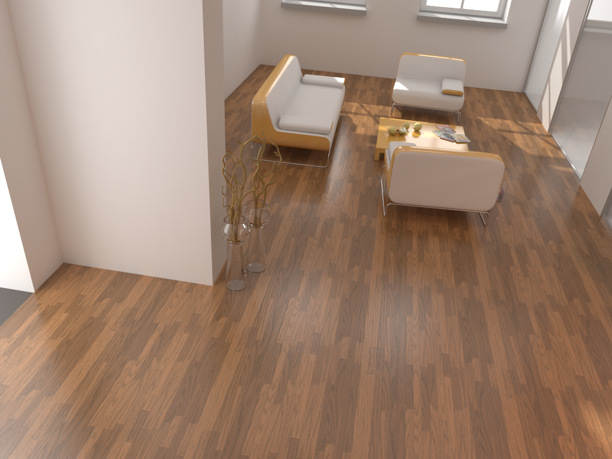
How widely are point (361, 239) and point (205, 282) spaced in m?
1.36

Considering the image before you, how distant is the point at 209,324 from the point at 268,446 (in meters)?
0.97

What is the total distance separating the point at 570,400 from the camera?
119 inches

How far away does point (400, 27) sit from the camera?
8223 mm

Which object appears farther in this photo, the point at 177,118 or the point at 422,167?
the point at 422,167

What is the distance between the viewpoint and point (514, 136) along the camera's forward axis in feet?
21.9

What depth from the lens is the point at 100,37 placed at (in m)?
2.94

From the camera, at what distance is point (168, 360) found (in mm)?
3096

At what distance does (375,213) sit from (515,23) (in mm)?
5003

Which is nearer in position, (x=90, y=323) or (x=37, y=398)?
(x=37, y=398)

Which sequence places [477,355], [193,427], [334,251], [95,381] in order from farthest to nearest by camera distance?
1. [334,251]
2. [477,355]
3. [95,381]
4. [193,427]

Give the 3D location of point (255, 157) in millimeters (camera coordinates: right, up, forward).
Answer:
(-536, 765, 5630)

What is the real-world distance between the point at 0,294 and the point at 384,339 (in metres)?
3.13

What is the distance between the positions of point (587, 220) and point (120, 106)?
414cm

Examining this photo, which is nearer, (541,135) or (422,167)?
(422,167)

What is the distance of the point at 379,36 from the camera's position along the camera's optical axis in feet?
27.4

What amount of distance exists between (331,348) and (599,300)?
206 centimetres

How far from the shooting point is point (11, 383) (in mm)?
2880

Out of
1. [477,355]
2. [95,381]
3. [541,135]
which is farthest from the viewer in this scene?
[541,135]

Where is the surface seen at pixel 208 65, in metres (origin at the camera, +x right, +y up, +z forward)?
(-0.55, 0.93, 2.99)

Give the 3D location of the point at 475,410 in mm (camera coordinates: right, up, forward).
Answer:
(934, -1000, 2922)

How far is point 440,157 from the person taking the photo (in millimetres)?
4329

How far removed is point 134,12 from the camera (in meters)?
2.84
